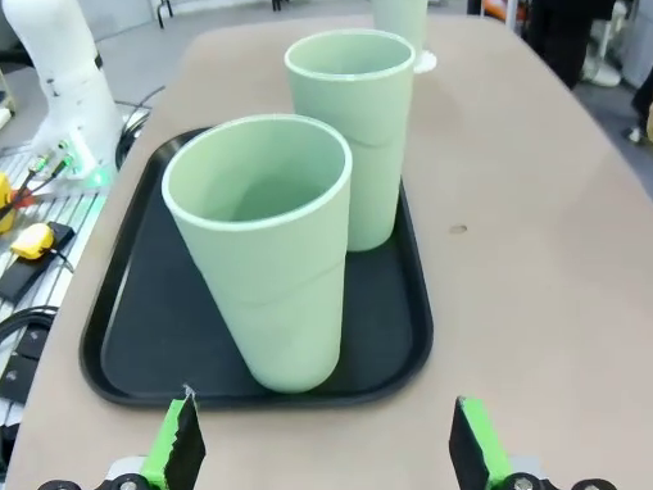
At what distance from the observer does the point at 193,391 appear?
0.981ft

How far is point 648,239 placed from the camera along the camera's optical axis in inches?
14.94

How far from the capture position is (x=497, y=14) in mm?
2741

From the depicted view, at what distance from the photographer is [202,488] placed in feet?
0.830

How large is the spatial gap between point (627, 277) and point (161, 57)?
11.049ft

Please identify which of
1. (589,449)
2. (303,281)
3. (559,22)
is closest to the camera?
(303,281)

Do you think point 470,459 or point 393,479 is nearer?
point 470,459

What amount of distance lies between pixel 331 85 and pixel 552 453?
26.9 cm

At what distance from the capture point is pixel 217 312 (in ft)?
1.147

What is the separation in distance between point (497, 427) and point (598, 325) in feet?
0.418

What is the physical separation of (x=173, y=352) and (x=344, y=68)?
25.0 cm

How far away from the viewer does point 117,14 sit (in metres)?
3.568

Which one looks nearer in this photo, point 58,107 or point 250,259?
point 250,259

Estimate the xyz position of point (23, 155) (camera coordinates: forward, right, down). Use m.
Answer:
(0.849, -0.653, -0.206)

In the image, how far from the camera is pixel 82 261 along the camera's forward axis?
1.315 feet

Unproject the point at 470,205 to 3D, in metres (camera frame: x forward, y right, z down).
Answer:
(0.420, 0.134, -0.038)

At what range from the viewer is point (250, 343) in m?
0.255

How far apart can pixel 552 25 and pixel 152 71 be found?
2.458 meters

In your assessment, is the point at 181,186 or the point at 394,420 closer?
the point at 181,186

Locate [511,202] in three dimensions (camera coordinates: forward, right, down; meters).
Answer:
(0.421, 0.177, -0.043)

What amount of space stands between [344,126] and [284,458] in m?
0.213

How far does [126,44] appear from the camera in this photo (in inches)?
134.06

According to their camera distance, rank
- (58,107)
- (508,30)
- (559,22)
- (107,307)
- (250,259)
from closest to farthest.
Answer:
(250,259) → (107,307) → (58,107) → (508,30) → (559,22)
